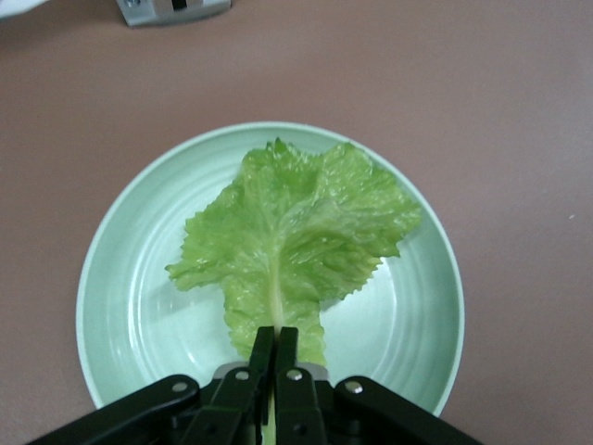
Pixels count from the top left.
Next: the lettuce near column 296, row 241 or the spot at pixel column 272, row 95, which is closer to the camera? The lettuce near column 296, row 241
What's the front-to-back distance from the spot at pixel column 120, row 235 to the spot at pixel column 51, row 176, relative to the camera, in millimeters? 28 mm
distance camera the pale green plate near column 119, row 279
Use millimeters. 188 mm
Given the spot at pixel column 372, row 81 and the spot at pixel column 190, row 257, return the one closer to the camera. The spot at pixel column 190, row 257
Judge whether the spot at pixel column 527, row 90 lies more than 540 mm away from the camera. Nope
